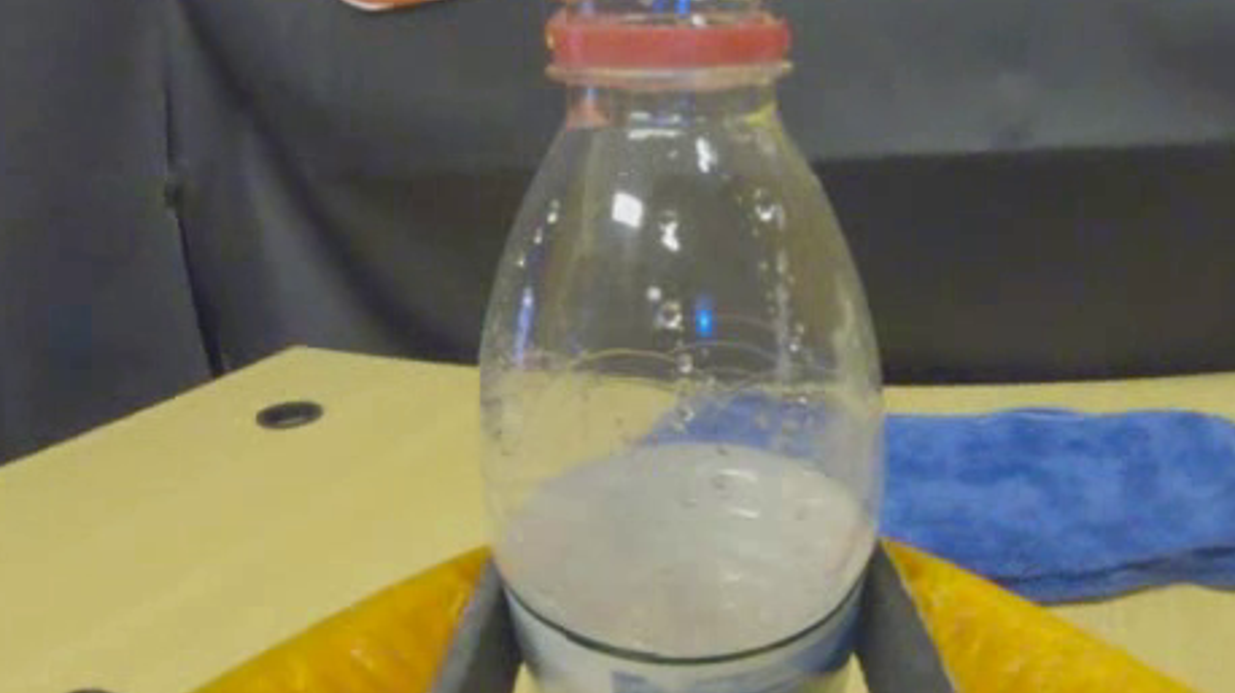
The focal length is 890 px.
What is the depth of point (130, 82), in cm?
91.8
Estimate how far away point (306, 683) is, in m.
0.092
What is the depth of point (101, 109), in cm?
88.4
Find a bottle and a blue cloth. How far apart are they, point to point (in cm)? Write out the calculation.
Bottle: at (678, 333), depth ≈ 10.4 cm
Blue cloth: at (1061, 500), depth ≈ 36.8 cm
Offset across the image ≈ 21.5 cm
Depth offset = 36.8 - 10.4 = 26.4 cm
Distance = √(offset across the image² + depth offset²) = √(21.5² + 26.4²) = 34.0 cm
